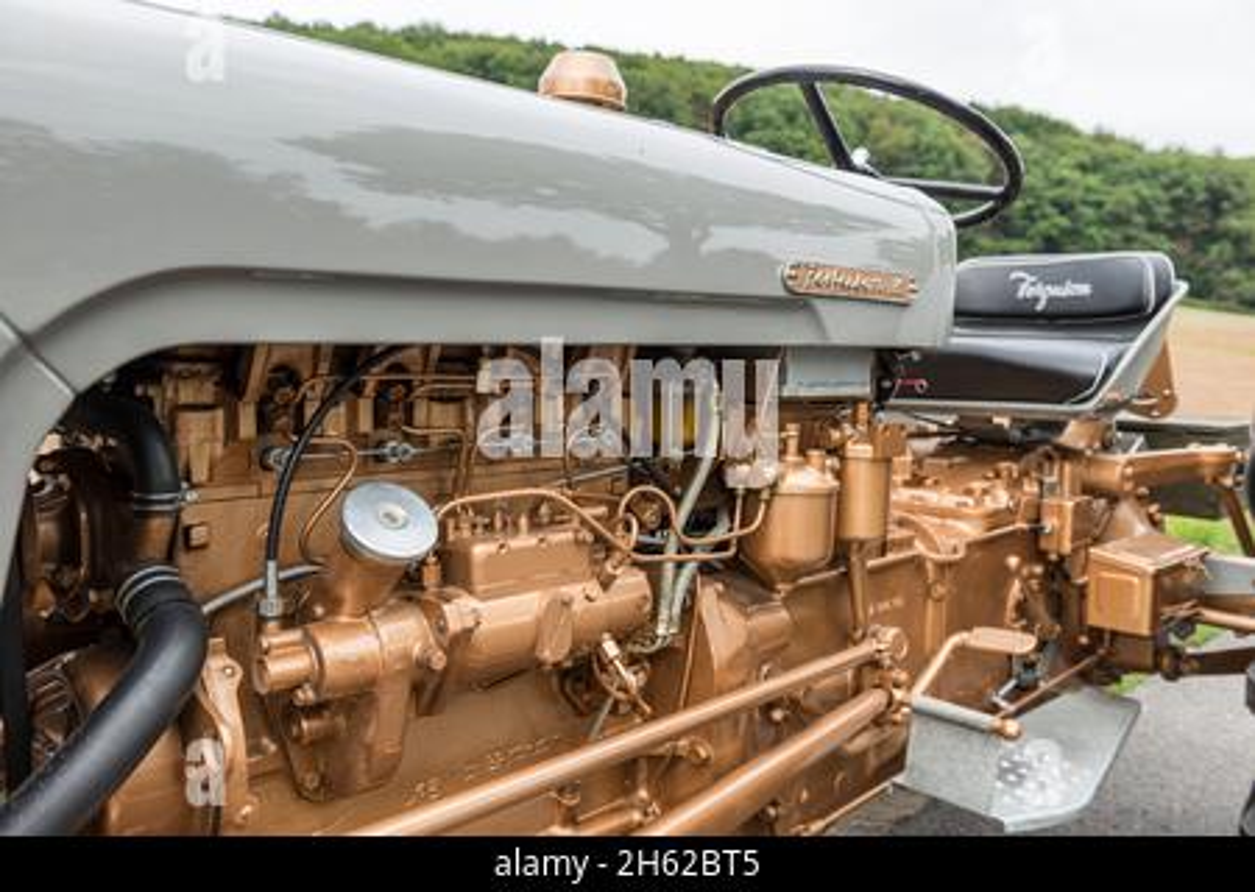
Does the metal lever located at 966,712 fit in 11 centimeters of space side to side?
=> no
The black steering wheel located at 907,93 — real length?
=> approx. 40 centimeters
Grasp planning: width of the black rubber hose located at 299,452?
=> approx. 1 centimeter
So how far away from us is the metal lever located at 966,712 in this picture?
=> approx. 205 centimeters
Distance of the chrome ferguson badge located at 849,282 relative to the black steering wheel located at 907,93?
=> approx. 37 centimeters
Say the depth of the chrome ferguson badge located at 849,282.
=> approx. 192 centimeters
